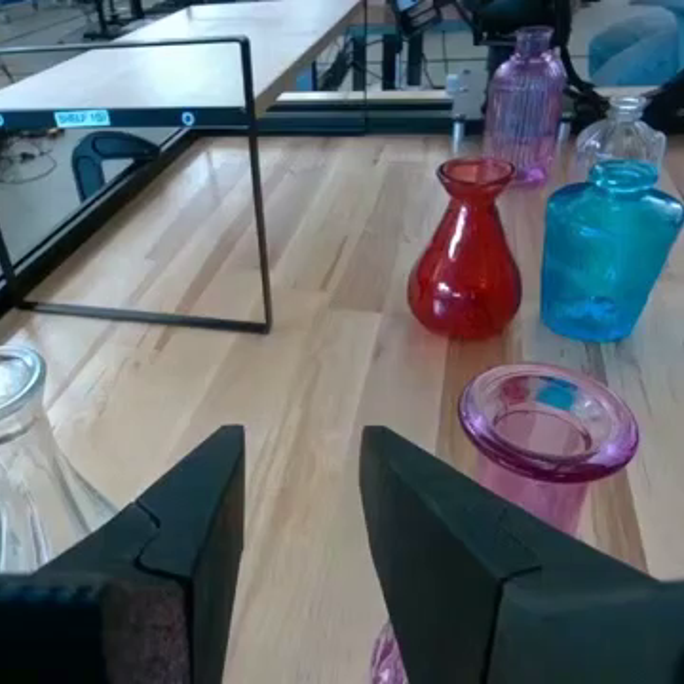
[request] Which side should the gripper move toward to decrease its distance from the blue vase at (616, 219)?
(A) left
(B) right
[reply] B
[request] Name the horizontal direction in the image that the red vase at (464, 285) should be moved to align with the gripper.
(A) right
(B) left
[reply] B
